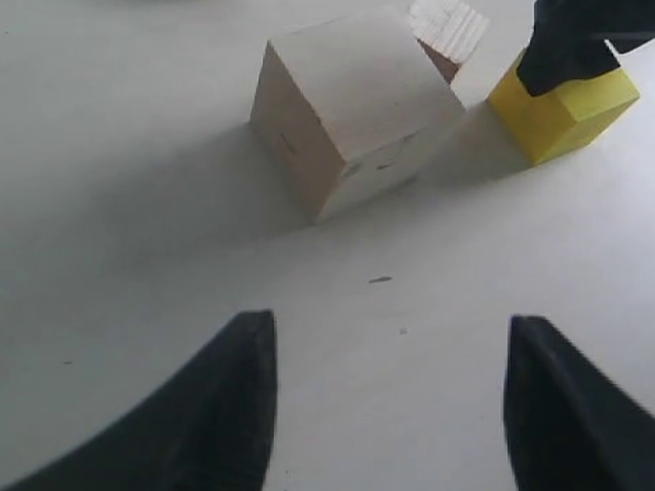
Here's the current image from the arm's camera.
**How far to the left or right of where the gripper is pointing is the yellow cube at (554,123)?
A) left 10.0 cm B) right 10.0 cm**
B

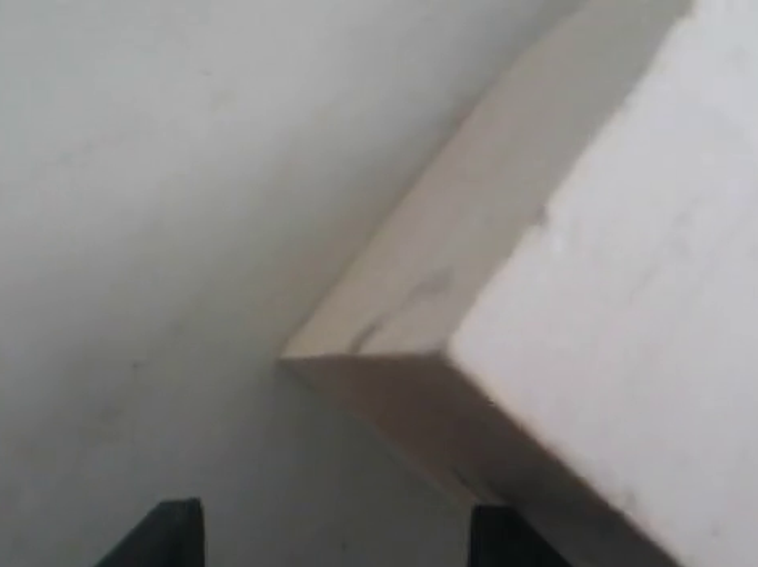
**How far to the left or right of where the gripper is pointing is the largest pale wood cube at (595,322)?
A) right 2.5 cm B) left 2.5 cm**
A

